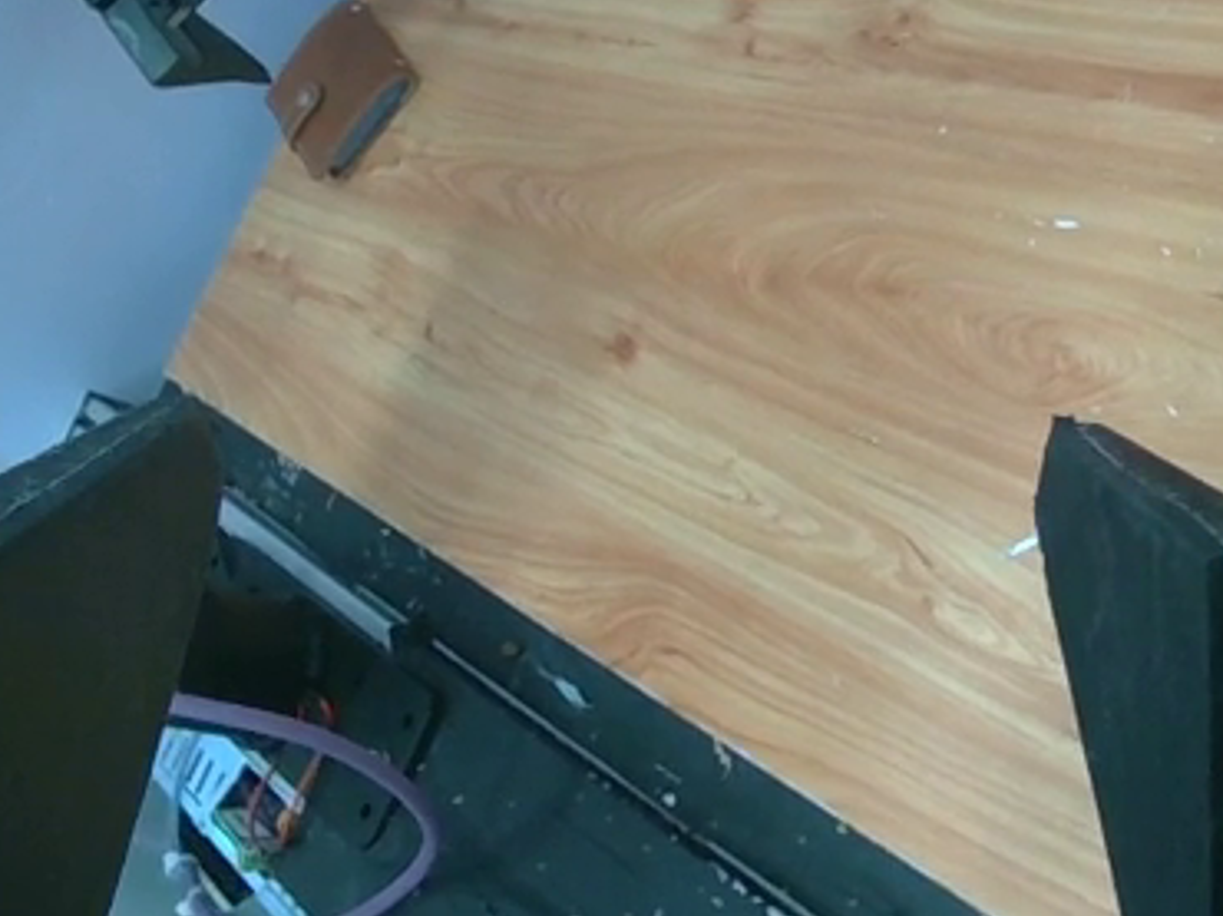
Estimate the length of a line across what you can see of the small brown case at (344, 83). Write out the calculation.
Physical span ≈ 8.4 cm
Edge pixels: (292, 143), (388, 34)
Span in the image = sqrt((388 - 292)^2 + (143 - 34)^2) = 145 px
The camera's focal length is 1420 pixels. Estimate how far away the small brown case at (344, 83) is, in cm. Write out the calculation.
Distance = focal length * physical span / span in the image = 1420 * 8.4 / 145 = 82.3 cm
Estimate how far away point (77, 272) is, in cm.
84.8
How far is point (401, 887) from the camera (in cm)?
54.9
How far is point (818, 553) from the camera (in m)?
0.50
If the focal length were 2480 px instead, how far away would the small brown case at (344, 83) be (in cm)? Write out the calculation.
Distance = focal length * physical span / span in the image = 2480 * 8.4 / 145 = 143.7 cm
